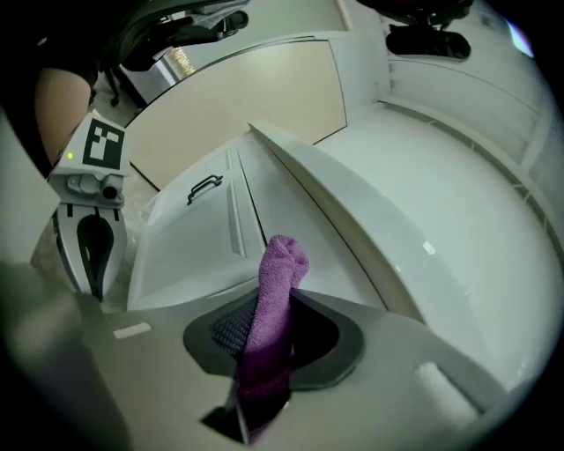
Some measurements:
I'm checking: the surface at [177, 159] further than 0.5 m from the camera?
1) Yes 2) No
1) Yes
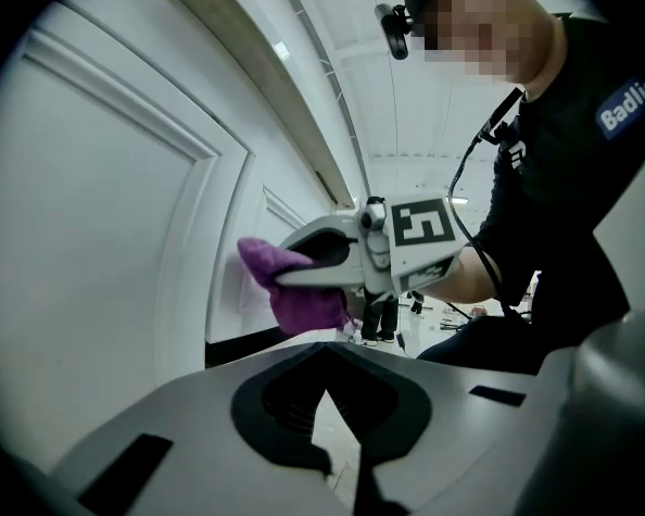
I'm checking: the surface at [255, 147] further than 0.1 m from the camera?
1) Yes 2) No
1) Yes
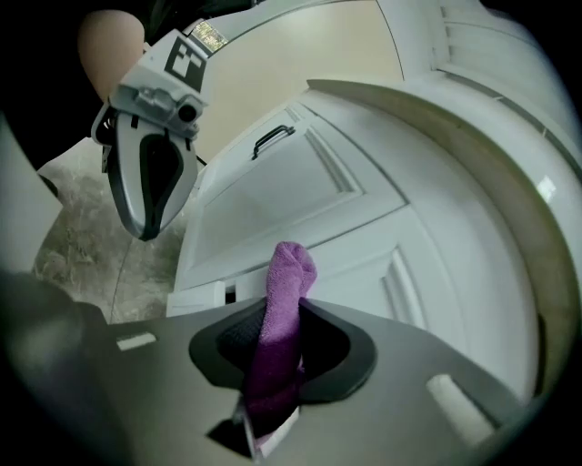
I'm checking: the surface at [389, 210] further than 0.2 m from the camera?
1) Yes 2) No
2) No
